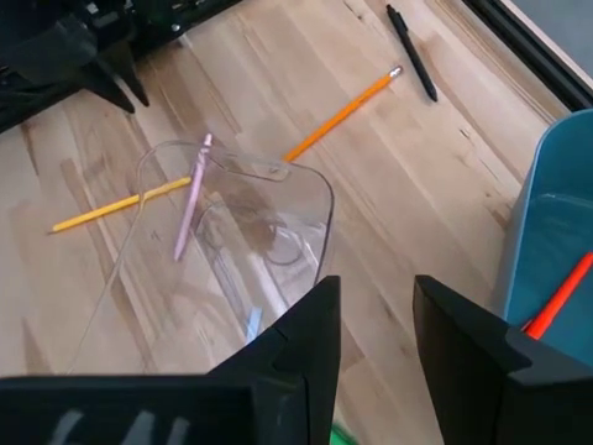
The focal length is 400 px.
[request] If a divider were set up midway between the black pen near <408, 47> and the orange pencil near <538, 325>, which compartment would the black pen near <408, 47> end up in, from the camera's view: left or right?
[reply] left
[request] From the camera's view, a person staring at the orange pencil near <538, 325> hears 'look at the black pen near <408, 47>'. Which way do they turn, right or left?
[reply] left
